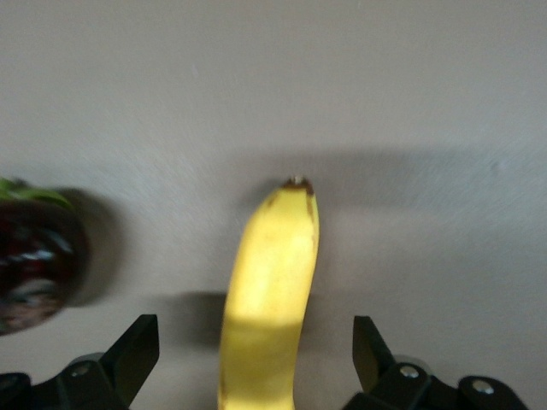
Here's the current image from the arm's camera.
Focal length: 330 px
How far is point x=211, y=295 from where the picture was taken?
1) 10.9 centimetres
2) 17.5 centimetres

2

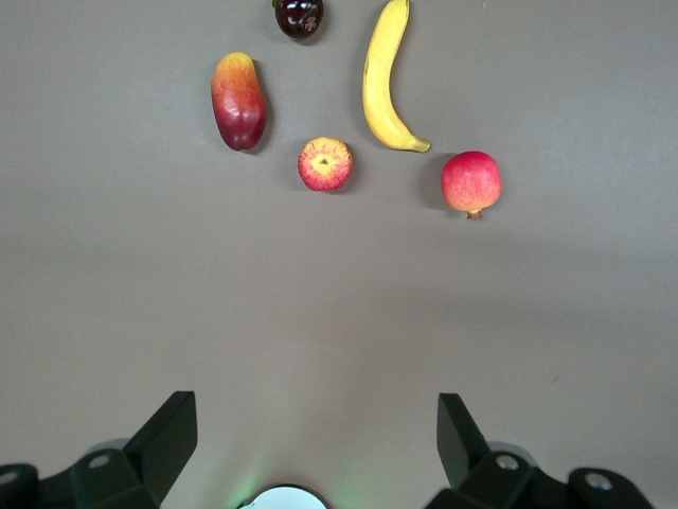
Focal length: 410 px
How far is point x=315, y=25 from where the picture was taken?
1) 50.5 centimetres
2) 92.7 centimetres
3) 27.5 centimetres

1

